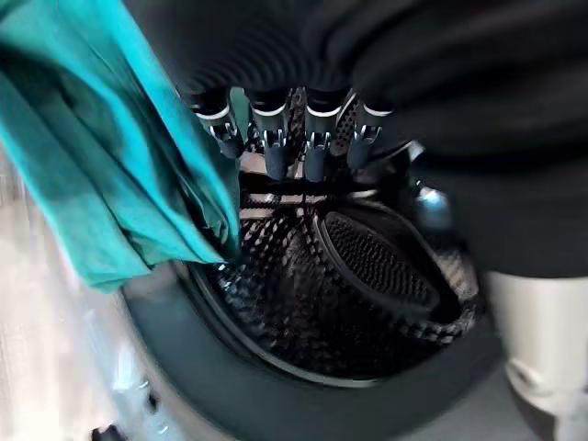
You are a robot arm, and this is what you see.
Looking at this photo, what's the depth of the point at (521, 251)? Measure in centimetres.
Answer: 6 centimetres
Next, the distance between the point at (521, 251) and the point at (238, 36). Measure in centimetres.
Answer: 8 centimetres
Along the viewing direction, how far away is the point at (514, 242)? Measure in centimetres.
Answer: 6 centimetres
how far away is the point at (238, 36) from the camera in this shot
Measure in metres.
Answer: 0.06 metres
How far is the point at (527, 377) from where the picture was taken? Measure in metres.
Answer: 0.08 metres
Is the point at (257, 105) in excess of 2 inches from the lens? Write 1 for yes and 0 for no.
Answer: 1
